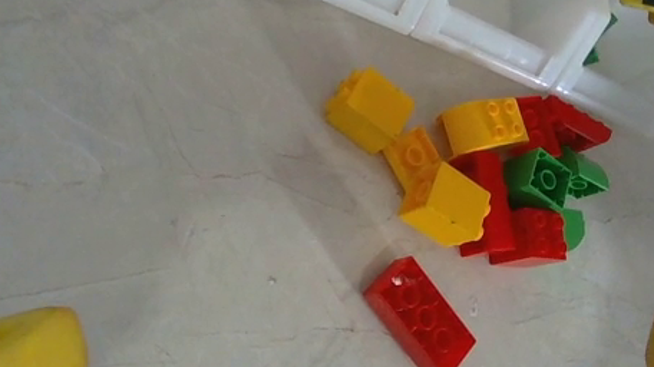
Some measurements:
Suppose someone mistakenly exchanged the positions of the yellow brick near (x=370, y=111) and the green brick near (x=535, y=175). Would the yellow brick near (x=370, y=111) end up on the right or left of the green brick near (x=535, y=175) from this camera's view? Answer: Right.
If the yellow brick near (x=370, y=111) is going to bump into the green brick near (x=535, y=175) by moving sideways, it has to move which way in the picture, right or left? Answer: Right.
